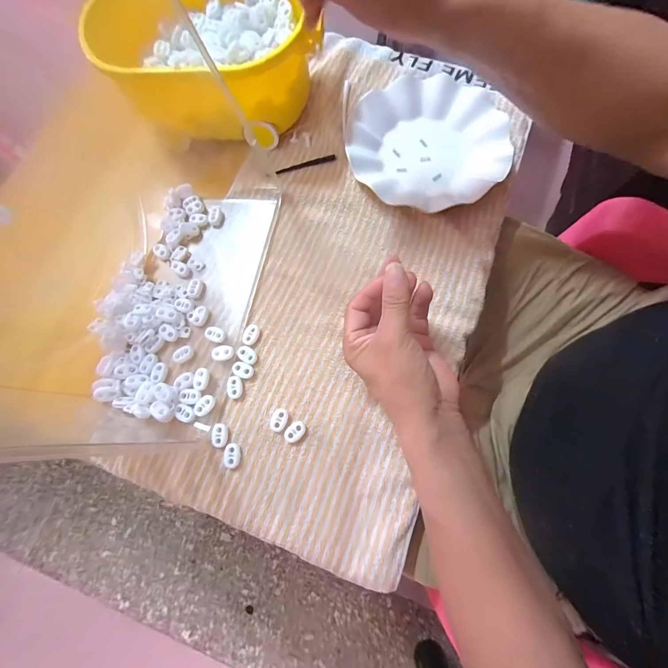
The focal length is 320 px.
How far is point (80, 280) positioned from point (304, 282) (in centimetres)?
33.7

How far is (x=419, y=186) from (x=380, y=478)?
32.0cm

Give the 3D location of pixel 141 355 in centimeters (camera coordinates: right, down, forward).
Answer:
(-20.2, 2.2, 33.9)

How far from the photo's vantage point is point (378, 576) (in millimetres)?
281

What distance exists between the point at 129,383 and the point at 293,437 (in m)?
0.174

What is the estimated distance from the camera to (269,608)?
715 mm

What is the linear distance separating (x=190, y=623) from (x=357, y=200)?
0.937 metres

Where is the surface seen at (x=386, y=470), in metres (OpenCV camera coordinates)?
(0.049, 0.129, 0.303)

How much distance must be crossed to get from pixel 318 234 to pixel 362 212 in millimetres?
58

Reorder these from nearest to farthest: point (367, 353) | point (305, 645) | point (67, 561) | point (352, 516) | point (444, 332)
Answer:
point (367, 353) < point (352, 516) < point (444, 332) < point (305, 645) < point (67, 561)

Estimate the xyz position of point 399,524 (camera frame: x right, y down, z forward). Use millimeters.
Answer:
(59, 171, 289)

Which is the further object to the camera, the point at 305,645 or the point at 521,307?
the point at 305,645

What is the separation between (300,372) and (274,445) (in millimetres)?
75

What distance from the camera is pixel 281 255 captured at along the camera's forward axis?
36.4 centimetres

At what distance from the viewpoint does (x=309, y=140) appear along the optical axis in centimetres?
40.6

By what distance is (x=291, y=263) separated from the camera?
36.0 cm

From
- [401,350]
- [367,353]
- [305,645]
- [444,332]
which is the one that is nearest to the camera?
[401,350]

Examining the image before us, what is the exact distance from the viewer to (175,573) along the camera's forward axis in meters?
0.738

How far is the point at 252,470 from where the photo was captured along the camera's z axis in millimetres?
311

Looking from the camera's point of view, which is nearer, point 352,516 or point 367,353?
point 367,353

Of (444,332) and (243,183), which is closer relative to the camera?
(444,332)

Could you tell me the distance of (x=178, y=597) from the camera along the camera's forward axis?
2.378 ft

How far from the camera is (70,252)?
449 mm
